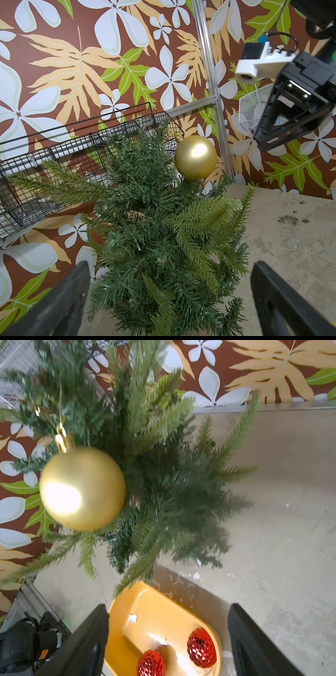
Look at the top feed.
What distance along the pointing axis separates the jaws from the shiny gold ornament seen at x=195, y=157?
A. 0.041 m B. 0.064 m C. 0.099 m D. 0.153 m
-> D
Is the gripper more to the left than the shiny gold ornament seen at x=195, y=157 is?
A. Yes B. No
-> A
